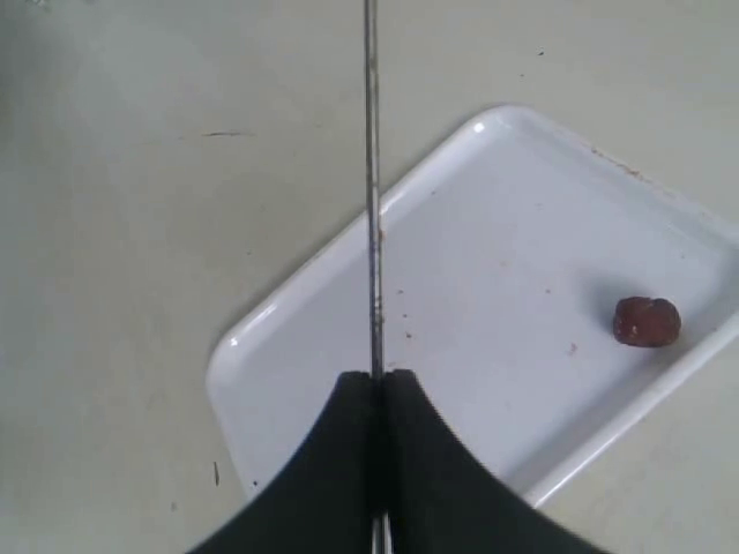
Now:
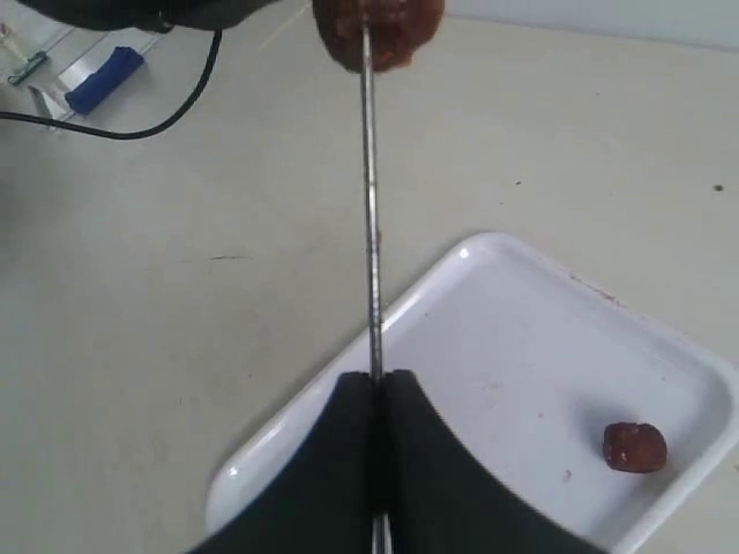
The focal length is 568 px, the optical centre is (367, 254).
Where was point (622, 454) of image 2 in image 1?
[634, 327]
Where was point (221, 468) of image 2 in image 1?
[222, 338]
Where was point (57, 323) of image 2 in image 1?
[52, 201]
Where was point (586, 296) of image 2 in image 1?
[607, 171]
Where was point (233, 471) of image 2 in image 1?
[234, 342]
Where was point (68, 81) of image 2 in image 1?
out of view
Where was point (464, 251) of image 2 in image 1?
[479, 125]
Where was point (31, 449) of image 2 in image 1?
[33, 322]
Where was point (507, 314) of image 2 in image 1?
[520, 191]
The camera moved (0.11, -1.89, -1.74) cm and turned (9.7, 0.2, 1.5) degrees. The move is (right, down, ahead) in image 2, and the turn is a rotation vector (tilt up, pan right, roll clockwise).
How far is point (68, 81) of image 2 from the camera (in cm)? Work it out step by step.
In image 1: out of view, so can't triangulate
Depth by eye ≈ 122.2 cm
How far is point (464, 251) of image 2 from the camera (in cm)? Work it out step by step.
In image 1: (479, 125)
Lens distortion: small
Corrected for the turn = (479, 125) rotated by (-9.7, -0.2, -1.5) degrees = (472, 221)
Parallax in y = 221 - 251 = -30 px
Pixels from centre = 221 - 254 = -33 px
Depth = (focal length · move down - pixels from centre · move ahead) / parallax = (568 · (-1.89) - (-33) · (-1.74)) / (-30) = (-1073.52 - 57.42) / (-30) = -1130.94 / (-30) = 37.7 cm
